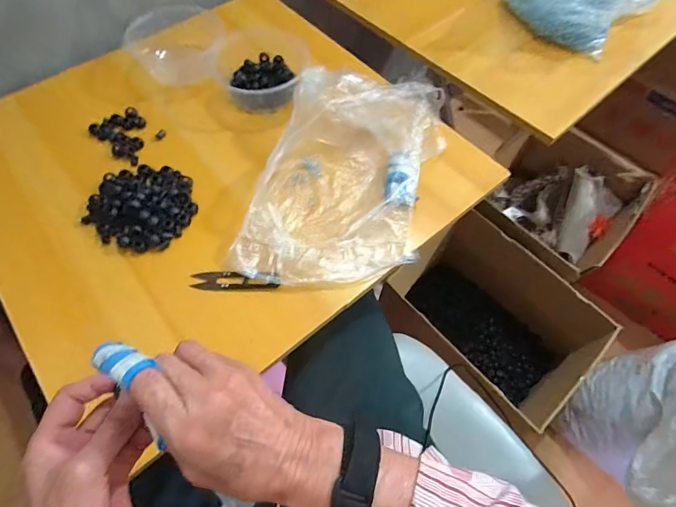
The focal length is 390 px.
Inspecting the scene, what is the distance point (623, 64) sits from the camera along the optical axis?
631mm

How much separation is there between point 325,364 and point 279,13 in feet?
1.983

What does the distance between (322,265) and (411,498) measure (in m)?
0.254

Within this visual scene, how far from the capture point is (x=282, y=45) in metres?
0.633

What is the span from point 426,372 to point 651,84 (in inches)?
45.58

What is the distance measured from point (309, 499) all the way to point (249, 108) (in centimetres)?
51.8

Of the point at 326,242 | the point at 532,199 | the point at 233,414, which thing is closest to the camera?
the point at 233,414

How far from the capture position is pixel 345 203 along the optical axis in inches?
20.28

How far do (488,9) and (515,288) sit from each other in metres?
0.577

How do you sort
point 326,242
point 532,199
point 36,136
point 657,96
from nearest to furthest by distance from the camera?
point 326,242, point 36,136, point 532,199, point 657,96

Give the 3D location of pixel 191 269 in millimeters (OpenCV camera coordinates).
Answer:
(-174, 19, 469)

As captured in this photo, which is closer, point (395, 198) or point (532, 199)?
point (395, 198)

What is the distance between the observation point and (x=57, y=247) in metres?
0.476

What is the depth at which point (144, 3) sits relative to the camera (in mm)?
718

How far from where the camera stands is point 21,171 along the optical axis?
0.536 m

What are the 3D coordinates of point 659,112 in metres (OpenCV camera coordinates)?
(0.909, -0.398, 1.117)

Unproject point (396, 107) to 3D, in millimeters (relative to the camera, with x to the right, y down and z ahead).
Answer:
(78, -194, 526)

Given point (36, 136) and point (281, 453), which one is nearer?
point (281, 453)

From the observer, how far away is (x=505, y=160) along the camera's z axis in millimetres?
929

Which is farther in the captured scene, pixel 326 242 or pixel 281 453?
pixel 326 242

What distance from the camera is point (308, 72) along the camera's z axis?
542 mm

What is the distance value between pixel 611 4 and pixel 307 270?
25.64 inches

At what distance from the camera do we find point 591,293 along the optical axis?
3.274ft
